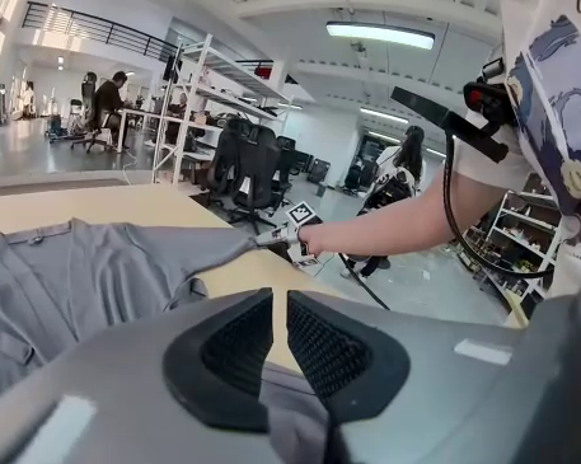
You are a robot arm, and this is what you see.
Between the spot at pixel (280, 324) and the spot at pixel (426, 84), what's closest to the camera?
The spot at pixel (280, 324).
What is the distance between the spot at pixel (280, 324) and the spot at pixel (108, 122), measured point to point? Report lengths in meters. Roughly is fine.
3.6 m.
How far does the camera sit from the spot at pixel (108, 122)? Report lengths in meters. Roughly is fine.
1.9 m.
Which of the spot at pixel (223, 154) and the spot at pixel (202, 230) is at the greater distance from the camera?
The spot at pixel (223, 154).
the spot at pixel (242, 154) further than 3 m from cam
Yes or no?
No.
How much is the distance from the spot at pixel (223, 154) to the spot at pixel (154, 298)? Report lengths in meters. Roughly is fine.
1.8 m.
